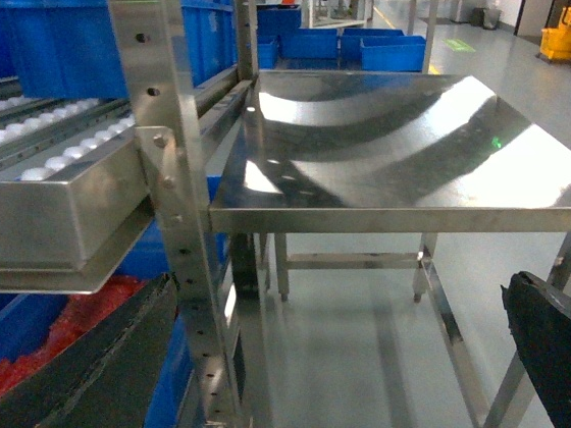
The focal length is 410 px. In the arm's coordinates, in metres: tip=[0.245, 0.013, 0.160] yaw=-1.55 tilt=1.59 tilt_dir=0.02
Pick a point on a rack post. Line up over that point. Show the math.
Rack post: at (173, 143)
Where the gripper would land: below the image
Offset right in the image ≈ -0.138 m
Offset up in the image ≈ 0.297 m
Image right, in the arm's axes = (cos(yaw), sin(yaw)) = (cos(-1.55), sin(-1.55)) = (0.021, -1.000)
Image up, in the arm's axes = (-sin(yaw), cos(yaw)) = (1.000, 0.021)
Move = offset right × image right + offset up × image up = -0.138 × (0.021, -1.000) + 0.297 × (1.000, 0.021) = (0.294, 0.144) m
Goal = tip + move = (0.245, 0.013) + (0.294, 0.144) = (0.539, 0.157) m
Length of the move = √(0.294² + 0.144²) = 0.327 m
Lined up before moving (within 0.02 m)? 0.327 ≥ 0.02, so no
